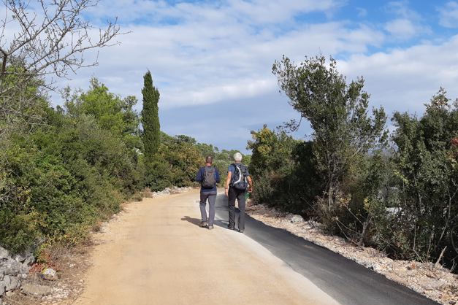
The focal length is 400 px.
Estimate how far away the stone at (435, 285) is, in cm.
684.0
